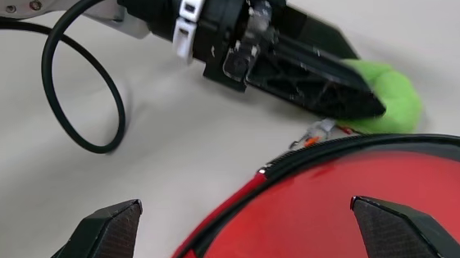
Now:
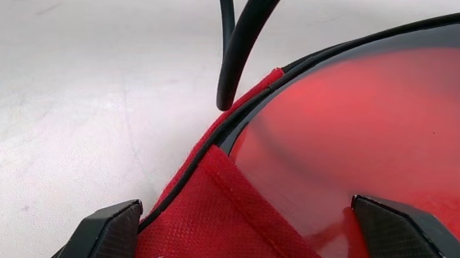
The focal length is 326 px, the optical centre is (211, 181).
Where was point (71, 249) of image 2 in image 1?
on the gripper
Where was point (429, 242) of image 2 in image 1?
on the gripper
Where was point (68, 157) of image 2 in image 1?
hidden
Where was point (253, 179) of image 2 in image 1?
out of view
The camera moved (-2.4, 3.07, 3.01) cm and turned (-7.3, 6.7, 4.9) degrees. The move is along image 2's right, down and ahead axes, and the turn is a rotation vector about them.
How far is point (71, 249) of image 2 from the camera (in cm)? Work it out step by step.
In image 1: it moves with the camera, so can't triangulate
Depth ≈ 6.8 cm
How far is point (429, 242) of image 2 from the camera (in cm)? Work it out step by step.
In image 1: it moves with the camera, so can't triangulate
Depth ≈ 6.8 cm
